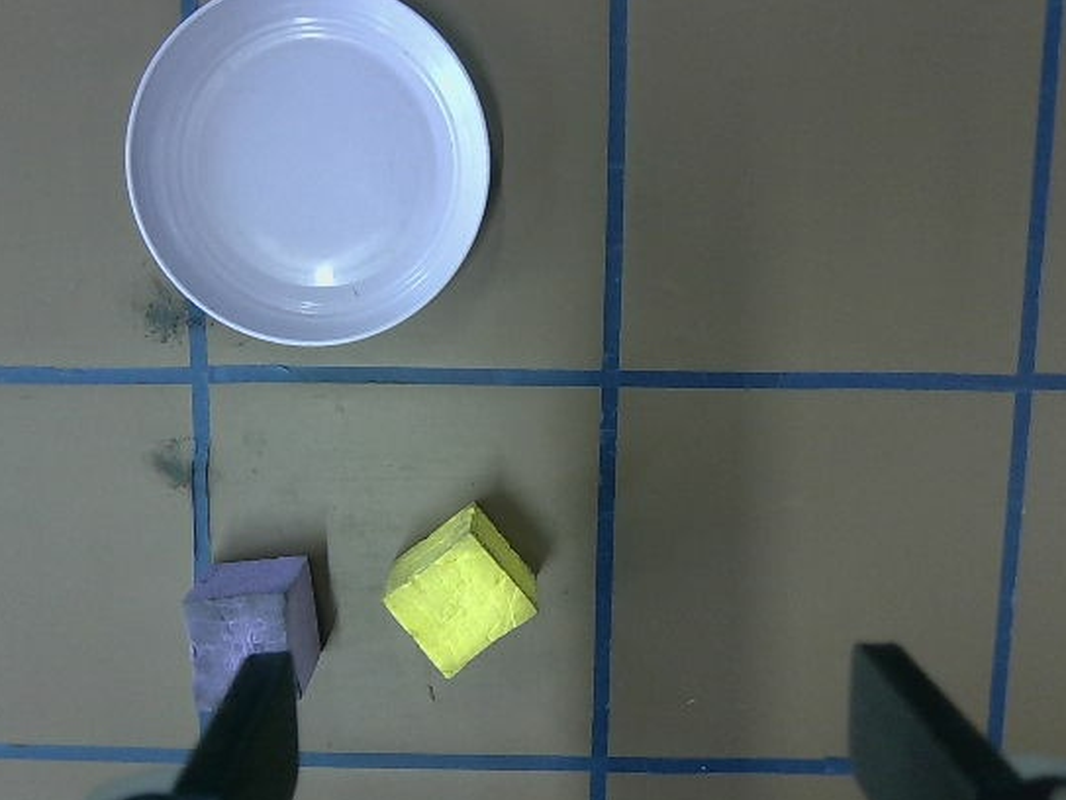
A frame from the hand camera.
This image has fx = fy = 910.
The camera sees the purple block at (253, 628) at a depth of 19 in.
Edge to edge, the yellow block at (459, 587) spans 3 in.
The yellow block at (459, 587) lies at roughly 19 in from the camera.
